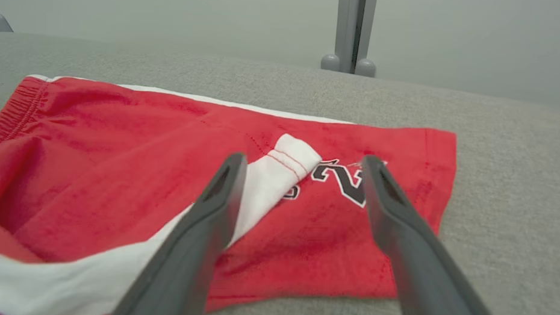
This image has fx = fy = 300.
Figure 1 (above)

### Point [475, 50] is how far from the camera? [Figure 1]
46.9 cm

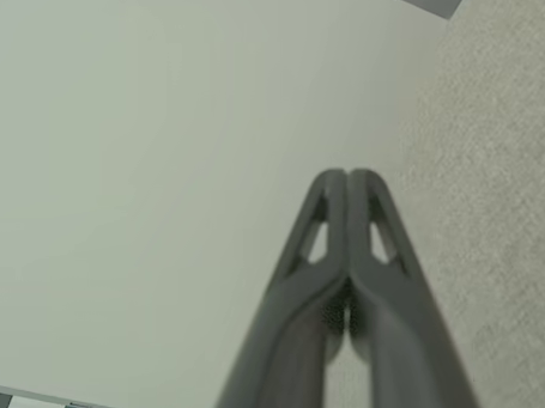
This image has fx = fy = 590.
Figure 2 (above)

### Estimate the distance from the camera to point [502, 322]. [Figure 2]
21.3 cm

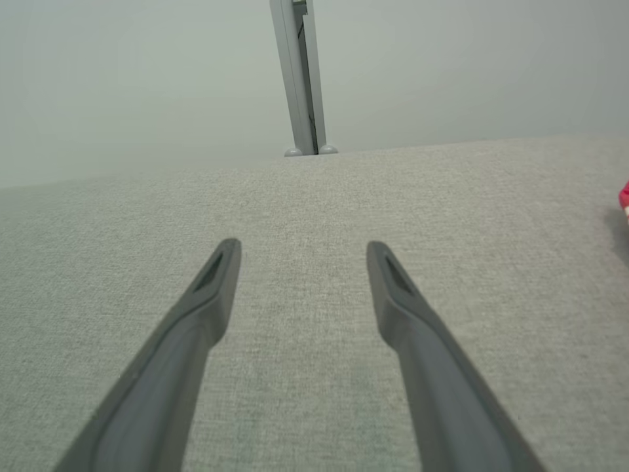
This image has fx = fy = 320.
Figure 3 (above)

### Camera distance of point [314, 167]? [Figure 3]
32.9 cm

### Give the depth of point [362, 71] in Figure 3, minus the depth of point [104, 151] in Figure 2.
-28.0 cm

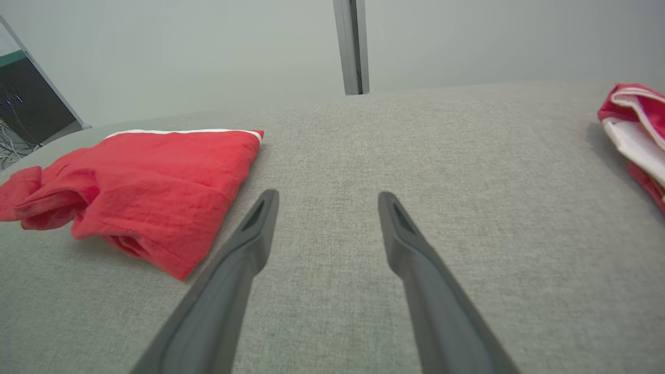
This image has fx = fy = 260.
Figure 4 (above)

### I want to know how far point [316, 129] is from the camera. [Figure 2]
77.8 cm

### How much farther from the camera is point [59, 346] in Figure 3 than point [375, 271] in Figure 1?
4.6 cm

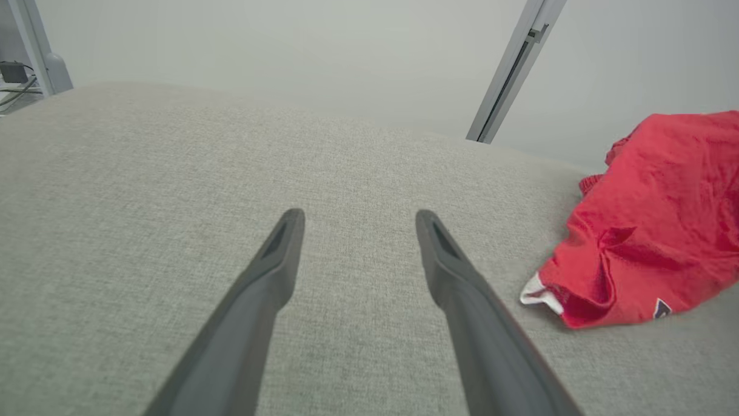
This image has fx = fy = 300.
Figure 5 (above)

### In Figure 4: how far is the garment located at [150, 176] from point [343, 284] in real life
15.1 cm

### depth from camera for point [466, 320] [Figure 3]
16.3 cm

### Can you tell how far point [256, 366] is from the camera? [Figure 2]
6.9 cm

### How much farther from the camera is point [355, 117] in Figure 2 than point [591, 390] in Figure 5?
60.4 cm

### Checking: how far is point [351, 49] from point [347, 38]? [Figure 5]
2.2 cm

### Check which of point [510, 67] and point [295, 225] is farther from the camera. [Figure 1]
Point [510, 67]

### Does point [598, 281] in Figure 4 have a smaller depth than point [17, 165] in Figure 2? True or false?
True

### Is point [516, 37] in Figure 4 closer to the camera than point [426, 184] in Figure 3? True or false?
False

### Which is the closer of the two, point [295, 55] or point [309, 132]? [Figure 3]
Point [295, 55]

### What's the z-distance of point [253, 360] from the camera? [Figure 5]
6.3 cm

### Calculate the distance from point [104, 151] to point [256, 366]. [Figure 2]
79.6 cm

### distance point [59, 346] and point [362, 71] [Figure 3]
55.6 cm

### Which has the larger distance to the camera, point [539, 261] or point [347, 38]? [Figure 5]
Point [347, 38]

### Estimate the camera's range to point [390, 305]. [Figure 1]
13.0 cm

